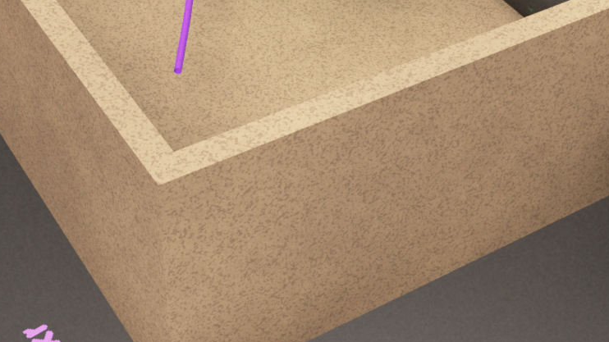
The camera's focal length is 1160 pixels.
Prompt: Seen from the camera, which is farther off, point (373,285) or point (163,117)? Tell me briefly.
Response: Point (163,117).

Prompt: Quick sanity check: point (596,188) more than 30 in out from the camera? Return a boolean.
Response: false

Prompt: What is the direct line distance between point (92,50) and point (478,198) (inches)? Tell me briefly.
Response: approx 6.6 in

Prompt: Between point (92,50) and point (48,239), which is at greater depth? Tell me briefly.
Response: Farther: point (48,239)

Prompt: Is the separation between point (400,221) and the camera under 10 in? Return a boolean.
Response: false

